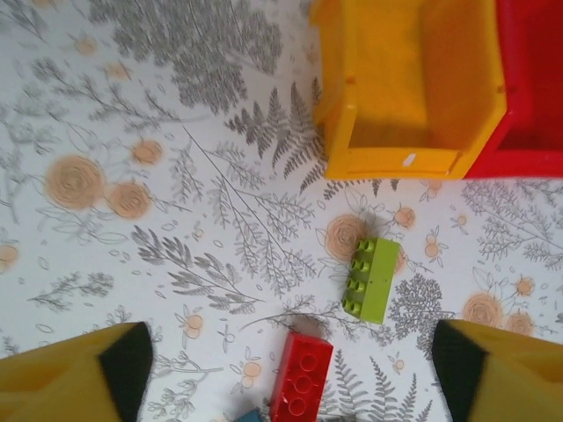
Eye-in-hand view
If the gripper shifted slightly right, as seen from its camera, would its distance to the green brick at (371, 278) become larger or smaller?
Smaller
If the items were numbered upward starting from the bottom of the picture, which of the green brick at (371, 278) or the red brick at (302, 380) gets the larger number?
The green brick
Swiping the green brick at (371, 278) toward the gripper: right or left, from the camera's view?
Left
